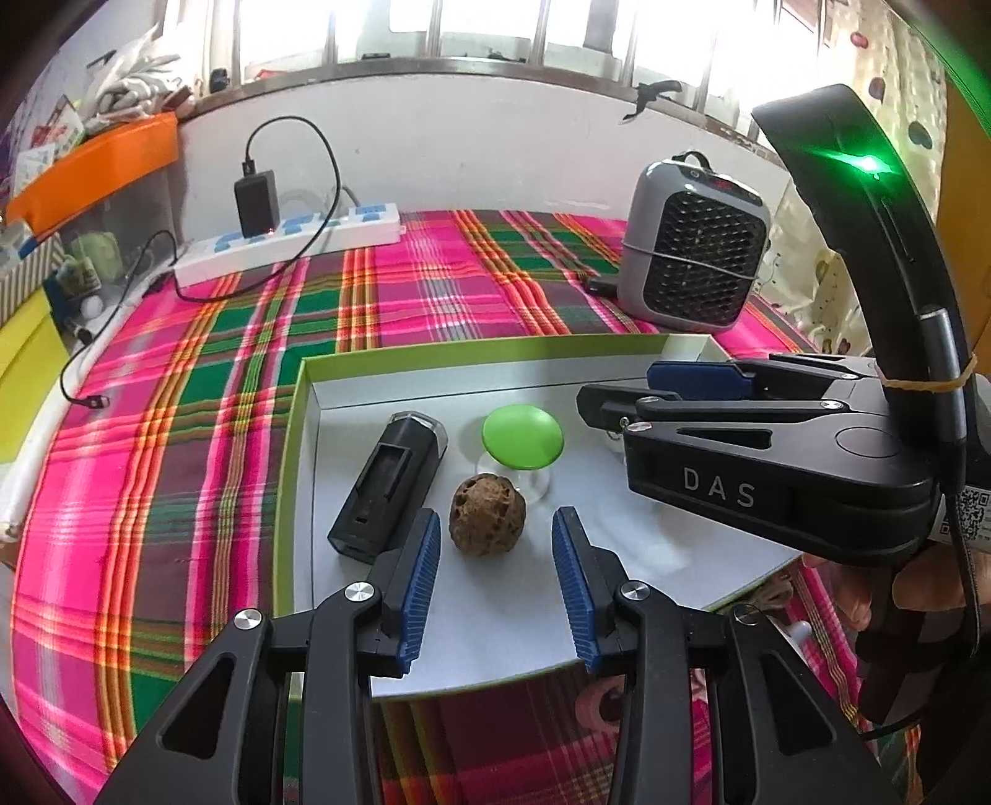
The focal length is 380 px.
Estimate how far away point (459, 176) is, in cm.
44.6
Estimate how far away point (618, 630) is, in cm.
7.0
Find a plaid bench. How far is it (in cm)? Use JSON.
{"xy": [186, 433], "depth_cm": 16.7}
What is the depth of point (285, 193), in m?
0.40
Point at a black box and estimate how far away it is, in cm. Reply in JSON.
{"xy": [387, 482], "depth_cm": 13.8}
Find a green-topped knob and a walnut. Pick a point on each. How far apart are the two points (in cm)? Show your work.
Green-topped knob: pixel (522, 435), depth ≈ 14.9 cm
Walnut: pixel (487, 514), depth ≈ 13.0 cm
Difference across the image ≈ 3.0 cm
Depth difference = 14.9 - 13.0 = 1.9 cm
Distance = sqrt(difference across the image^2 + depth difference^2) = sqrt(3.0^2 + 1.9^2) = 3.6 cm
